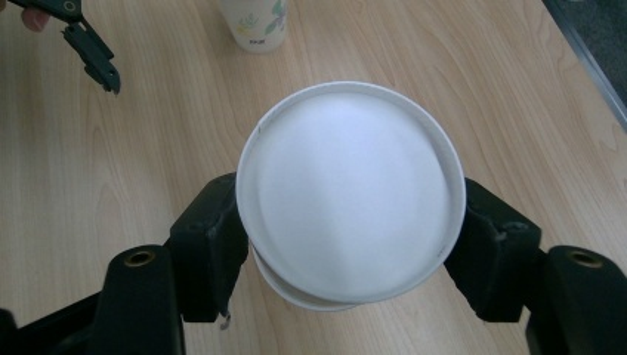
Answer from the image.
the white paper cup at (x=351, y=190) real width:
2.1 inches.
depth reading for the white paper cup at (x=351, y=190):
3.1 inches.
